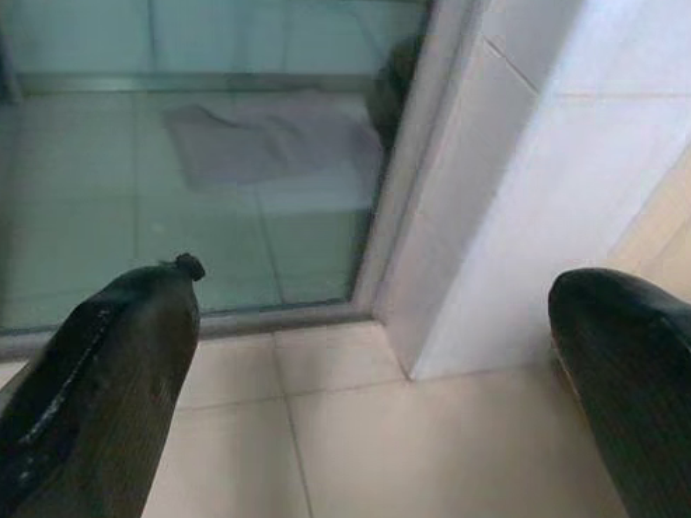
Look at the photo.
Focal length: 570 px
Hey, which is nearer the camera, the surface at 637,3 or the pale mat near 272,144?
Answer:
the surface at 637,3
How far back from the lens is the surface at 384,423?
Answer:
34.8 inches
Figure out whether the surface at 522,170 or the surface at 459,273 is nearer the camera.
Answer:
the surface at 522,170
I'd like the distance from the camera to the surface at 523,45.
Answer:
23.1 inches
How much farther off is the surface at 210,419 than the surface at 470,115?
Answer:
6.0 inches
